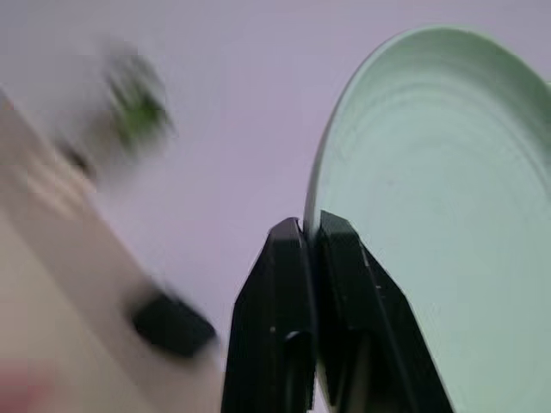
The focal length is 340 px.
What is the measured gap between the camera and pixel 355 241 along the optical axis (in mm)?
75

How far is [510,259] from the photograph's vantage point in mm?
154

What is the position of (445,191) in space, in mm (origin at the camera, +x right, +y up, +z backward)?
(75, 7, -146)

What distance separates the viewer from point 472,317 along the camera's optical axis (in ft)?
0.46

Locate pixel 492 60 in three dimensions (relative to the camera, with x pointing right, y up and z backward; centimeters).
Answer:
(9.9, 6.6, -15.0)

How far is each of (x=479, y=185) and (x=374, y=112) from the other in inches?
2.66

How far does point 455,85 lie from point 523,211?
7.0 centimetres

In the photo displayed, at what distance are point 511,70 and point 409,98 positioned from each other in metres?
0.06

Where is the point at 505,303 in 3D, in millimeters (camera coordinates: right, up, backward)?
(103, -42, -147)

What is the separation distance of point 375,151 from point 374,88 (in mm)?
23

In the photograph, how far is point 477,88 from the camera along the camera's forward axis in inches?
6.12

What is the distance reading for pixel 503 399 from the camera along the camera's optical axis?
132 millimetres

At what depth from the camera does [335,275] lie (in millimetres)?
68

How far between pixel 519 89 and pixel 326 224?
143mm

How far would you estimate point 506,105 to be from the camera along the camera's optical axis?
0.16m

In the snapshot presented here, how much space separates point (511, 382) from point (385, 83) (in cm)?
12.9

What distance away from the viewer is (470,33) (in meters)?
0.14

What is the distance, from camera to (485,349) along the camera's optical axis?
13.7cm
